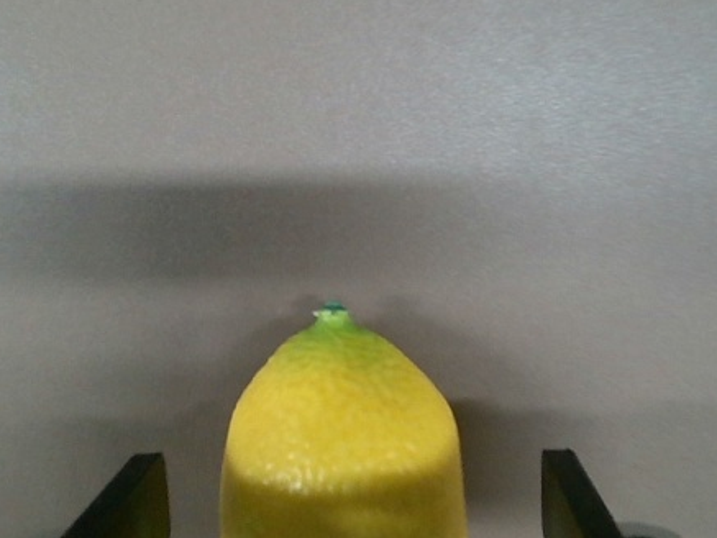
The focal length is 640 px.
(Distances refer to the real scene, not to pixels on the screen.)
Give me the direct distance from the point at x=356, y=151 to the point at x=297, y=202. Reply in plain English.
The distance separating the point at x=356, y=151 and the point at x=297, y=202 is roughly 21 millimetres.
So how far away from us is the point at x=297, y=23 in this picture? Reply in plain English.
Along the camera's viewing axis, the point at x=297, y=23 is 166 millimetres out.
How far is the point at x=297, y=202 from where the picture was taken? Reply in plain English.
The estimated depth of the point at x=297, y=202 from the camera is 175 millimetres.
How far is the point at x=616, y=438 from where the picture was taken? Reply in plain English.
The depth of the point at x=616, y=438 is 179 millimetres.
